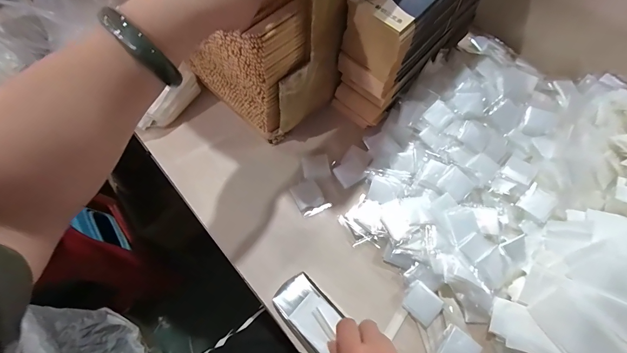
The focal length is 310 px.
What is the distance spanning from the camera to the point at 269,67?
0.36 meters

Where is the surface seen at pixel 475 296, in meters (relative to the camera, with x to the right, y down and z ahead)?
(0.196, 0.145, 0.365)

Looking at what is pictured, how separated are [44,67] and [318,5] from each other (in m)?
0.25

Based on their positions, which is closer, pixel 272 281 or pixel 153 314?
pixel 272 281

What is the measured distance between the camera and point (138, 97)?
0.851ft

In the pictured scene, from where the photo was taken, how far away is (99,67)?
9.07 inches

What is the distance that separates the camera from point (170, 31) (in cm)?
25.6

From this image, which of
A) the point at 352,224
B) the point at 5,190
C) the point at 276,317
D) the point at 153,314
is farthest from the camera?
the point at 153,314

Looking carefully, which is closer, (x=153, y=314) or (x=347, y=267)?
(x=347, y=267)

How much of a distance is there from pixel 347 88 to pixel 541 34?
0.39m

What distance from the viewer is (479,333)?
14.30 inches

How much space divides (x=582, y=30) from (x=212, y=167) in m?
0.67

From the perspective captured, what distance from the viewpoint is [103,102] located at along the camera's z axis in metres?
0.24

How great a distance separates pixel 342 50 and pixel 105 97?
28.6cm

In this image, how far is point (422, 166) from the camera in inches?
17.36

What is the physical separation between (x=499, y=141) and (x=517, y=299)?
0.22 m

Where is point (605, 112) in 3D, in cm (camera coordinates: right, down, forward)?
(44.3, -9.7, 46.0)

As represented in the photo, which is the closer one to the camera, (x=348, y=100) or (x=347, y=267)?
(x=347, y=267)

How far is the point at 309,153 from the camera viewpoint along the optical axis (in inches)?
19.27

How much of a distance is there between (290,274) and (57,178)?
0.27 m

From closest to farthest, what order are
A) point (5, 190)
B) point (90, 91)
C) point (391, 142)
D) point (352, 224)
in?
1. point (5, 190)
2. point (90, 91)
3. point (352, 224)
4. point (391, 142)

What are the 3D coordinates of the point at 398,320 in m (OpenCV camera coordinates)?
(0.107, 0.179, 0.375)

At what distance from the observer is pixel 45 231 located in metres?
0.24
